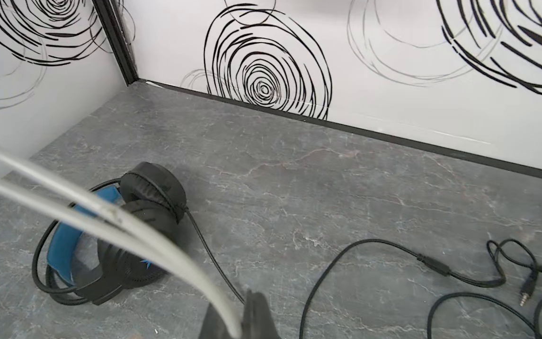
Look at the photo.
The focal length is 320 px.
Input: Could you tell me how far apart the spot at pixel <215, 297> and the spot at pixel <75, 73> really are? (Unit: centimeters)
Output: about 84.1 centimetres
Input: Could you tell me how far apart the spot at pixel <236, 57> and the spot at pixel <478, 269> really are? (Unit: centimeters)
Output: about 53.1 centimetres
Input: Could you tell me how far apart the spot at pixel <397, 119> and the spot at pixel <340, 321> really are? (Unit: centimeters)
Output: about 34.7 centimetres
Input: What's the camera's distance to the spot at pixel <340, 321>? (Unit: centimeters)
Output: about 38.1 centimetres
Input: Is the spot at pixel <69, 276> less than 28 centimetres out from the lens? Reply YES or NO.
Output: NO
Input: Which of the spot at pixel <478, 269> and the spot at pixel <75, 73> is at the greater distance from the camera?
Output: the spot at pixel <75, 73>
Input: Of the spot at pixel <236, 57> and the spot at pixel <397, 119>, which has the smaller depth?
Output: the spot at pixel <397, 119>
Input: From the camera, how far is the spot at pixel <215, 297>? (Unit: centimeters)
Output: about 9.1 centimetres
